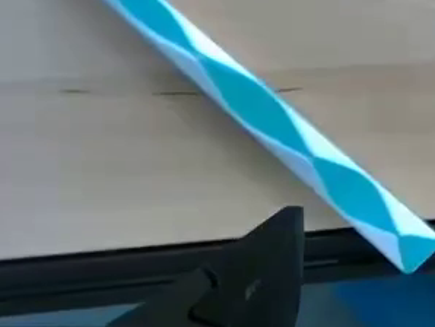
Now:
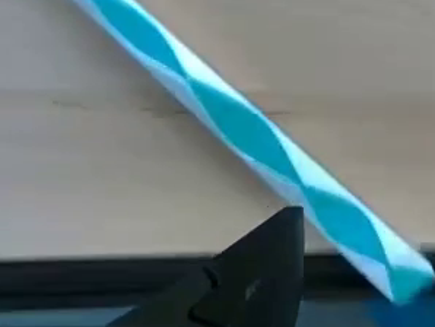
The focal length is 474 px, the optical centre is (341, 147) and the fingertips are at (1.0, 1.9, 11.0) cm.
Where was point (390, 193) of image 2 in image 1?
[395, 163]
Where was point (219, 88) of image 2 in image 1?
[230, 66]
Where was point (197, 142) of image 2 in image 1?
[209, 125]
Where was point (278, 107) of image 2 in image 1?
[288, 84]
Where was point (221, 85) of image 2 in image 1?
[231, 63]
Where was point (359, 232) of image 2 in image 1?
[371, 203]
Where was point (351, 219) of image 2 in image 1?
[362, 190]
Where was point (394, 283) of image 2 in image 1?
[404, 252]
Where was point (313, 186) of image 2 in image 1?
[325, 158]
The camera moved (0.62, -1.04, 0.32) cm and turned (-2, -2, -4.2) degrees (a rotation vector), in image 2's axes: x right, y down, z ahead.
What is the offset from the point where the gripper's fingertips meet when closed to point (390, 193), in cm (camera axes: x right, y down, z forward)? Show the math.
Same point in image 1: (395, 163)
Lens distortion: small
Corrected for the turn = (395, 163) rotated by (2, 2, 4.2) degrees = (411, 151)
Shift in y = 151 - 193 = -42 px
Pixels from centre = 151 - 147 = 4 px
Depth = (focal length * move down - pixels from centre * move ahead) / shift = (474 * (-1.04) - 4 * 0.32) / (-42) = (-492.96 - 1.28) / (-42) = -494.24 / (-42) = 11.8 cm
Right of the camera = (x - centre x) * depth / focal length = (390 - 341) * 11.8 / 474 = 1.2 cm
Down from the camera = (y - centre y) * depth / focal length = (193 - 147) * 11.8 / 474 = 1.1 cm
Offset = (right, down, depth) - fingertips = (1.2, 1.1, 11.8) - (1.0, 1.9, 11.0) = (0.2, -0.8, 0.8) cm
Between the fingers? maybe
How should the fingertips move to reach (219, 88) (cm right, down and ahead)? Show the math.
Same point in image 1: (230, 66)
Lens distortion: small
Corrected for the turn = (230, 66) rotated by (2, 2, 4.2) degrees = (253, 42)
Shift in y = 42 - 88 = -46 px
Pixels from centre = 42 - 147 = -105 px
Depth = (focal length * move down - pixels from centre * move ahead) / shift = (474 * (-1.04) - (-105) * 0.32) / (-46) = (-492.96 - (-33.6)) / (-46) = -459.36 / (-46) = 10.0 cm
Right of the camera = (x - centre x) * depth / focal length = (219 - 341) * 10.0 / 474 = -2.6 cm
Down from the camera = (y - centre y) * depth / focal length = (88 - 147) * 10.0 / 474 = -1.2 cm
Offset = (right, down, depth) - fingertips = (-2.6, -1.2, 10.0) - (1.0, 1.9, 11.0) = (-3.6, -3.1, -1.0) cm
Between the fingers? no
